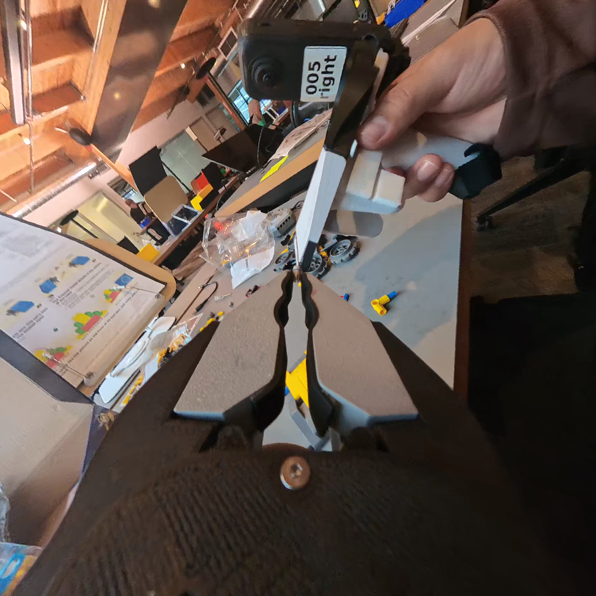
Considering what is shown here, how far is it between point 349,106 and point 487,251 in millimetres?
1150

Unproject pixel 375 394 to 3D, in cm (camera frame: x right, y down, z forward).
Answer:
(2.2, 2.7, 6.9)

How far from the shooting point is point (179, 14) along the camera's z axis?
143.41 inches

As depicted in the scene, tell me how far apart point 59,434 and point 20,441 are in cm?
5.0

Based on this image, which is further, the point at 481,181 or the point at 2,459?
the point at 2,459

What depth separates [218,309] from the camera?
49.2 centimetres

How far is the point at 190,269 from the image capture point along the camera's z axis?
4456 millimetres

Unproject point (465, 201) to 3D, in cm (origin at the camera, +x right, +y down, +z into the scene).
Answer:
(17.6, -10.2, 26.4)

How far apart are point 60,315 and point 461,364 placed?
659 millimetres

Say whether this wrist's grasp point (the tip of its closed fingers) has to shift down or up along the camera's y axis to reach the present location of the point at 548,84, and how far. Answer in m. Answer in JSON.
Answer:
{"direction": "up", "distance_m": 0.108}

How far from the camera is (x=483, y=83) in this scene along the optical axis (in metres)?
0.15

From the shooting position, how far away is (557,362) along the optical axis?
205 millimetres

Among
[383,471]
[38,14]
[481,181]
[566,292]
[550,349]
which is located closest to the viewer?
[383,471]

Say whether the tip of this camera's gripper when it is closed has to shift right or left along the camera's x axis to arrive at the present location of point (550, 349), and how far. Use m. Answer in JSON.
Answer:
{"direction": "right", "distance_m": 0.217}

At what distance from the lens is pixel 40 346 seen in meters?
0.46

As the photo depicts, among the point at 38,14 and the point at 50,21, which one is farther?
the point at 50,21

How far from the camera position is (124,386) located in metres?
0.54

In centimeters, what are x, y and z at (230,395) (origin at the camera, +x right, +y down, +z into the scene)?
(-1.8, 2.7, 6.9)

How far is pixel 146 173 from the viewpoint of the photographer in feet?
5.70

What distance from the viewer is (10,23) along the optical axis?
2601mm

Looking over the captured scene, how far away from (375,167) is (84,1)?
20.249 ft

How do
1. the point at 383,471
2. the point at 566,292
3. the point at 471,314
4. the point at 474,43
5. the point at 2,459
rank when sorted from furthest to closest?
the point at 566,292 > the point at 2,459 > the point at 471,314 > the point at 474,43 > the point at 383,471

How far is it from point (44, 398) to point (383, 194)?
531 millimetres

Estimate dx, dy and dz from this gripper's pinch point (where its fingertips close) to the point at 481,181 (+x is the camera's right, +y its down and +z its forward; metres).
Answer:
(0.131, -0.068, 0.026)

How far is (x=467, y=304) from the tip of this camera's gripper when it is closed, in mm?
143

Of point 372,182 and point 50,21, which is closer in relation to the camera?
point 372,182
